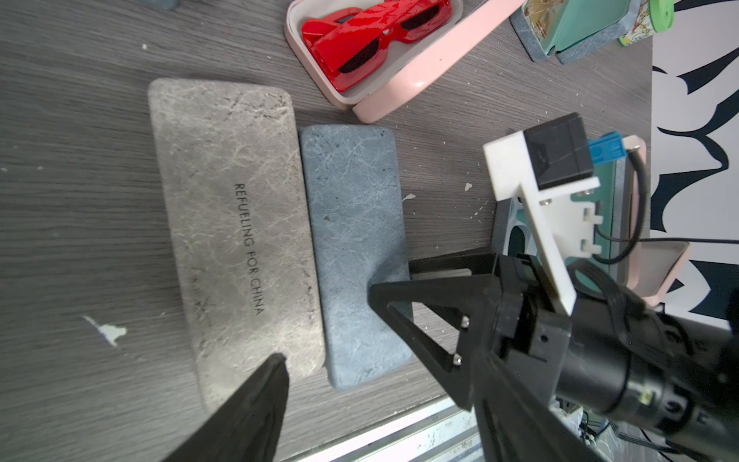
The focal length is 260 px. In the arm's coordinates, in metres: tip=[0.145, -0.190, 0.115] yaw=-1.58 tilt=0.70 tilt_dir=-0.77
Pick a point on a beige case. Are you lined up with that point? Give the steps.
Beige case: at (224, 207)
Spot straight below the gripper: (320, 318)
Error right in the picture ≈ -0.049 m
Error up in the picture ≈ 0.059 m
Picture right, in the arm's axes = (cos(yaw), sin(yaw)) = (cos(-1.58), sin(-1.58)) = (-0.009, -1.000)
Picture up, in the arm's axes = (-sin(yaw), cos(yaw)) = (1.000, -0.009)
Move = error right × picture right + error up × picture up = -0.049 × (-0.009, -1.000) + 0.059 × (1.000, -0.009) = (0.059, 0.048) m
Target = tip + move = (0.145, -0.190) + (0.059, 0.048) = (0.204, -0.142) m
Length of the move = √(0.059² + 0.048²) = 0.076 m
Lined up (within 0.02 m)? 0.076 ≥ 0.02, so no
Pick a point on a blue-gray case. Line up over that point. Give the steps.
Blue-gray case: at (352, 223)
Spot straight below the gripper: (320, 318)
Error right in the picture ≈ 0.022 m
Error up in the picture ≈ 0.051 m
Picture right, in the arm's axes = (cos(yaw), sin(yaw)) = (cos(-1.58), sin(-1.58)) = (-0.009, -1.000)
Picture up, in the arm's axes = (-sin(yaw), cos(yaw)) = (1.000, -0.009)
Move = error right × picture right + error up × picture up = 0.022 × (-0.009, -1.000) + 0.051 × (1.000, -0.009) = (0.051, -0.022) m
Target = tip + move = (0.145, -0.190) + (0.051, -0.022) = (0.196, -0.212) m
Length of the move = √(0.051² + (-0.022)²) = 0.056 m
Lined up before moving (within 0.02 m)? 0.056 ≥ 0.02, so no
